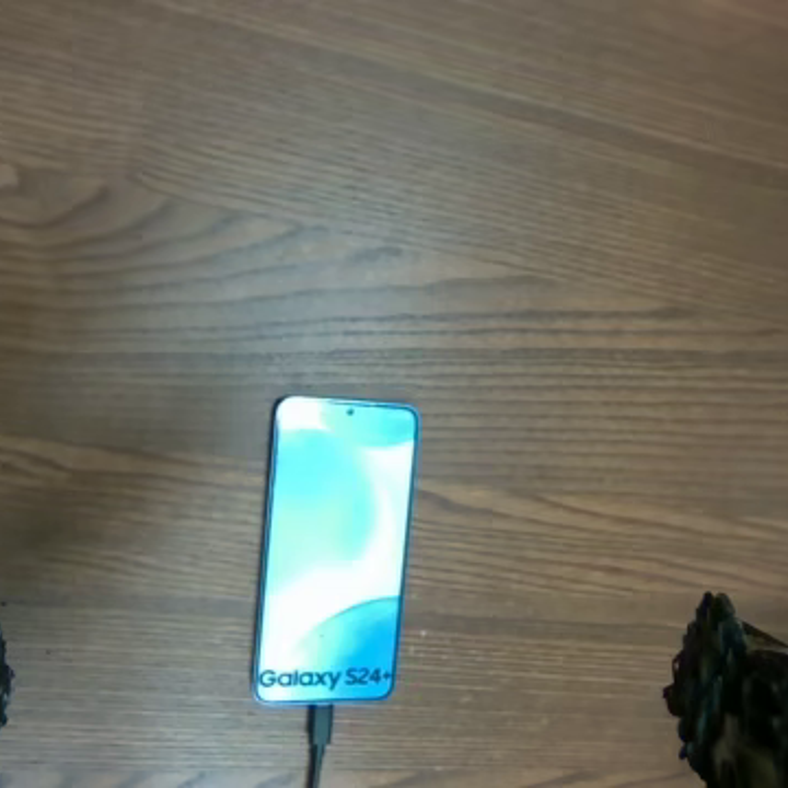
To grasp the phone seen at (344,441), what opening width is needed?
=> 74 mm.
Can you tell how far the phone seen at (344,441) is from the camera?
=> 363 mm.
